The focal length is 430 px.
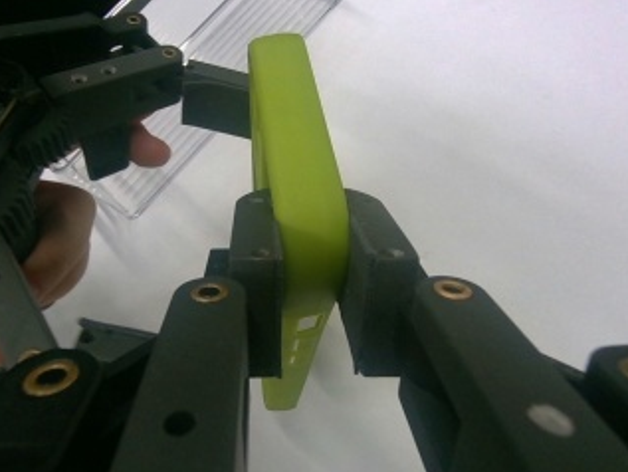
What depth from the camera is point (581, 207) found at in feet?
0.76

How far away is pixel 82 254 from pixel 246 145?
0.570 feet

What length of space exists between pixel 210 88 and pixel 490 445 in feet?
0.47

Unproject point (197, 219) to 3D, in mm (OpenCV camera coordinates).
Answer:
(-84, -12, 301)

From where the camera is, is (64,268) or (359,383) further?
(359,383)

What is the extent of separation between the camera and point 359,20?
337mm

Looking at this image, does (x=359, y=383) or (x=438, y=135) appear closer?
(x=359, y=383)

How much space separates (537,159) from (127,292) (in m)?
0.27

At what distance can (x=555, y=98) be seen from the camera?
0.26 m

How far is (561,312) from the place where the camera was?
213 mm

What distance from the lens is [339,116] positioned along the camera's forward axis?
0.30 meters

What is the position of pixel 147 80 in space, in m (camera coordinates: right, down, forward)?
(-0.057, -0.053, 0.143)

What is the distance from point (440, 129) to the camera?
0.902 feet

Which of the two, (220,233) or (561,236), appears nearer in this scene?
(561,236)

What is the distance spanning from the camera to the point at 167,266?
0.29 meters

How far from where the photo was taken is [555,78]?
0.27m

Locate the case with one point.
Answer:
[296,127]

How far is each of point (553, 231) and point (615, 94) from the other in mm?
90
